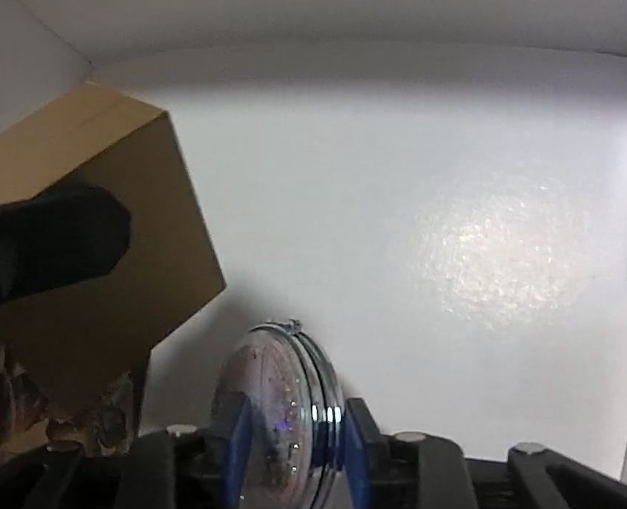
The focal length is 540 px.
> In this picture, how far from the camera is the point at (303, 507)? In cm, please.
around 11 cm
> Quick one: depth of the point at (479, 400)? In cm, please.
around 17 cm
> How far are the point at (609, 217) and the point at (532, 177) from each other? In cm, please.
around 3 cm
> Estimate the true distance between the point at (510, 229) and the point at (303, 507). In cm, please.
around 12 cm
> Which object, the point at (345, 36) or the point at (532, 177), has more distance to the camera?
the point at (345, 36)
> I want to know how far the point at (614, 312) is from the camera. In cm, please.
around 16 cm
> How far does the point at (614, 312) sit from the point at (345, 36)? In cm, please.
around 16 cm
